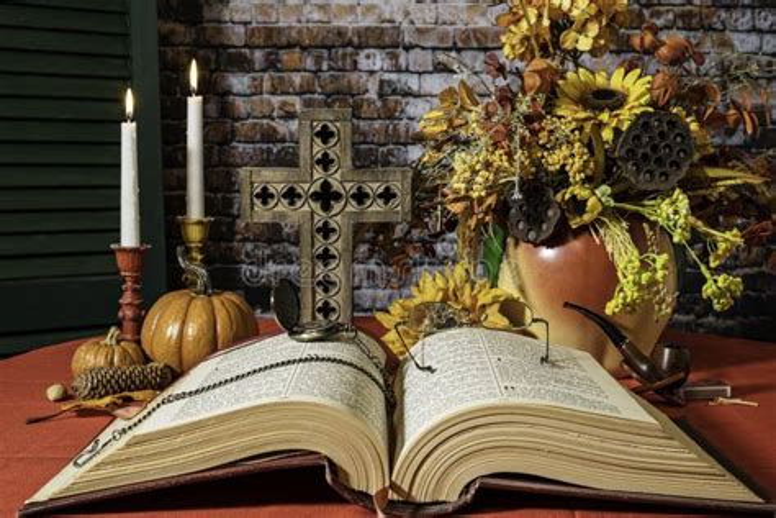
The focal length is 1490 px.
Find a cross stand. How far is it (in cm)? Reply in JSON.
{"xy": [324, 207], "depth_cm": 161.9}
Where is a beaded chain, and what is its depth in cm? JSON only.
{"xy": [236, 377], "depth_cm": 132.0}
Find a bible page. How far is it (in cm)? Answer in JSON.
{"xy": [503, 381], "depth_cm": 126.8}
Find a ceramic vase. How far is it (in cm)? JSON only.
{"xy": [585, 289], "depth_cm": 158.5}
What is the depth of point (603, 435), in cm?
121.9
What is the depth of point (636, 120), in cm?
155.9
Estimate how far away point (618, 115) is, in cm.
157.3
